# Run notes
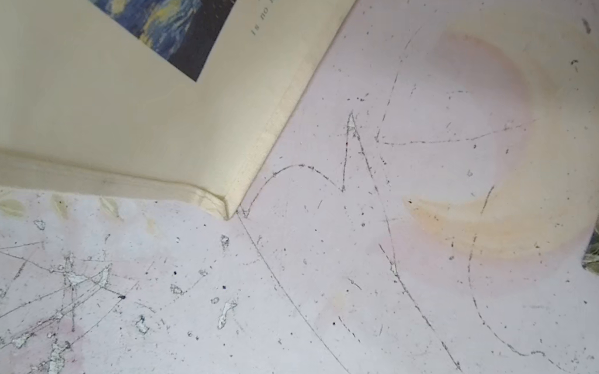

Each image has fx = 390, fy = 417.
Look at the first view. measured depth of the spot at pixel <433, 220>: 25.3 cm
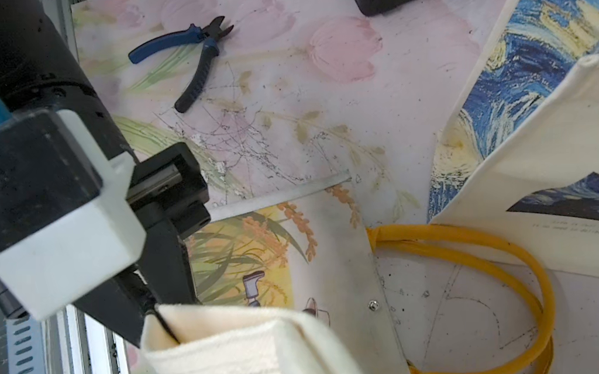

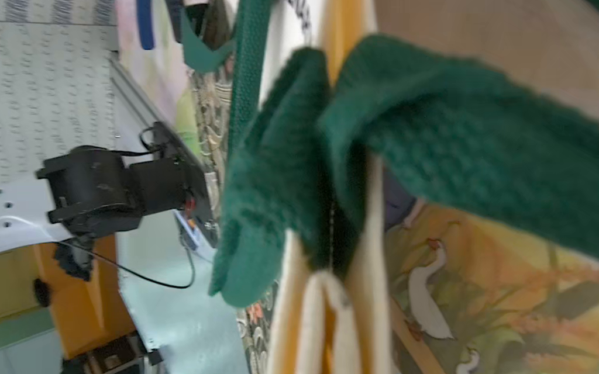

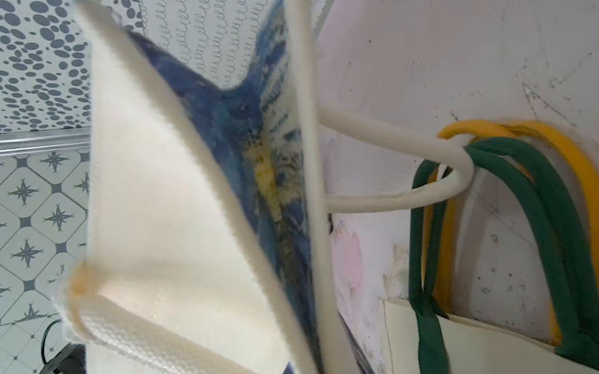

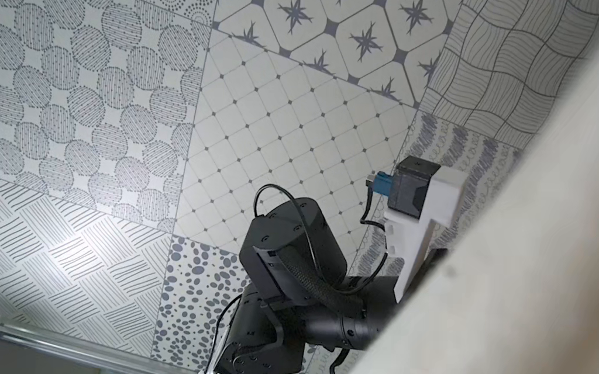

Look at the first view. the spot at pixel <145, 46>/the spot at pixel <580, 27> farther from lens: The spot at pixel <580, 27>
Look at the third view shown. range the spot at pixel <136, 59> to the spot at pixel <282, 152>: 61.0 cm
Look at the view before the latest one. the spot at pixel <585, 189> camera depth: 23.8 cm
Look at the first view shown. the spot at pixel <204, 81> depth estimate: 22.5 cm
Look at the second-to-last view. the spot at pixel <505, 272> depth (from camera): 32.0 cm
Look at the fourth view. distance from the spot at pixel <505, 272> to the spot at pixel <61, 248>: 81.0 cm
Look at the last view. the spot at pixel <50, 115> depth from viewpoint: 68.2 cm
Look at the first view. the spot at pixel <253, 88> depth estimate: 26.7 cm
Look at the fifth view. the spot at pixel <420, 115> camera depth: 62.2 cm
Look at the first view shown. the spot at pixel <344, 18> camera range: 27.1 cm
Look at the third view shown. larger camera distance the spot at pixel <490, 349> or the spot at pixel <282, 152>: The spot at pixel <490, 349>
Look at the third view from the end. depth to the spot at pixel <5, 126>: 67.4 cm
